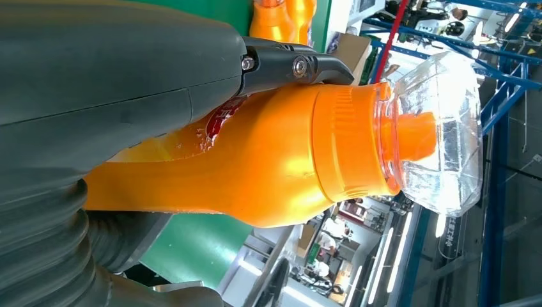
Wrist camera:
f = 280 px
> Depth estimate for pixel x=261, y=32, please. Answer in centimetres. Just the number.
43.3
